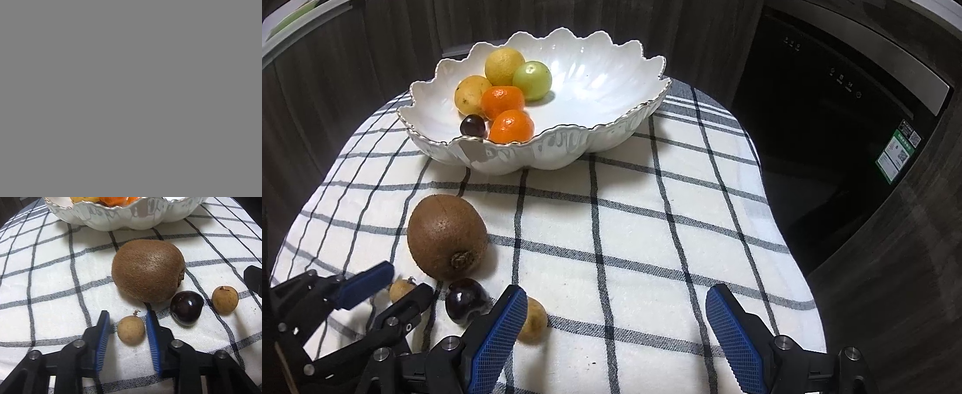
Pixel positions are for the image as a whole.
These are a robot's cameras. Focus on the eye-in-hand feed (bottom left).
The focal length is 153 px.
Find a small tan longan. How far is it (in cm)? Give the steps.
Pixel: (130, 329)
Edges: (117, 335), (144, 324)
Size in pixels = √((144 − 117)² + (335 − 324)²) = 29 px
Actual size ≈ 2.2 cm
Depth = focal length × actual size ÷ size in pixels = 153 × 2.2 ÷ 29 = 11.6 cm
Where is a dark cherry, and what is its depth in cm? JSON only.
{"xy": [186, 308], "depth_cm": 11.2}
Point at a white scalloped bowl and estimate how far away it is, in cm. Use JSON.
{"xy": [154, 216], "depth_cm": 15.2}
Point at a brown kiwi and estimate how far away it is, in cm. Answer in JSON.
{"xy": [148, 270], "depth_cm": 10.8}
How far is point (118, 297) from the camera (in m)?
0.15
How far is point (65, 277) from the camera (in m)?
0.17
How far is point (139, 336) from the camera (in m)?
0.11
